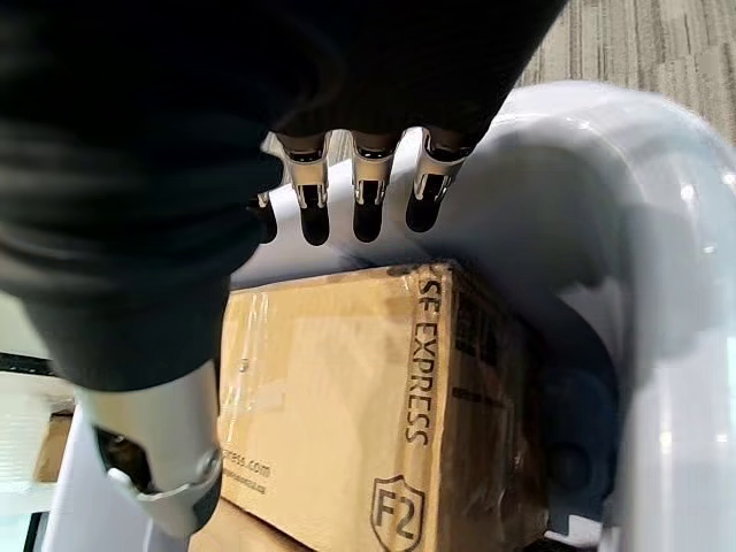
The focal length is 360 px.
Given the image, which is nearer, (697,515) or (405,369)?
(697,515)

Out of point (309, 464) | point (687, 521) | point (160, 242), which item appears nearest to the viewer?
point (160, 242)

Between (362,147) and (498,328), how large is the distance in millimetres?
158

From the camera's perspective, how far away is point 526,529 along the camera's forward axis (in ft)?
0.813

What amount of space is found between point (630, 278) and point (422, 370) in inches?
3.84

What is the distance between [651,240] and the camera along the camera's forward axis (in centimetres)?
8.9

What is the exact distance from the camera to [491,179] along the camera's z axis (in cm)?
13.5

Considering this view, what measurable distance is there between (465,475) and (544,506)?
172mm

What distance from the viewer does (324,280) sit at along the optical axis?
229 mm

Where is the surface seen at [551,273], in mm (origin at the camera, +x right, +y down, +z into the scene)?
(99, -10, 179)

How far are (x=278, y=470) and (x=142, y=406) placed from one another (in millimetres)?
173

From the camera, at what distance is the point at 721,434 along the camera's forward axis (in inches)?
2.76

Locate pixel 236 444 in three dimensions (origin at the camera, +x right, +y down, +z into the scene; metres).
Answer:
(-0.078, 0.103, 0.247)

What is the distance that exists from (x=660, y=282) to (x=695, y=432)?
0.109ft

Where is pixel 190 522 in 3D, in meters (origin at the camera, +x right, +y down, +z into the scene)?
(-0.036, 0.052, 0.082)

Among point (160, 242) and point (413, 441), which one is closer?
point (160, 242)

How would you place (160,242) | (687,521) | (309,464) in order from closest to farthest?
(160,242)
(687,521)
(309,464)

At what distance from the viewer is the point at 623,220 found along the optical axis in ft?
0.315

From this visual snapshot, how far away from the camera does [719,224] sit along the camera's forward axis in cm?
8.2

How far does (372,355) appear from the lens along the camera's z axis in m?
0.191

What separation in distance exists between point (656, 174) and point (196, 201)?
10.9cm

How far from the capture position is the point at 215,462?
0.260 feet

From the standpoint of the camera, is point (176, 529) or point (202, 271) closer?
point (202, 271)
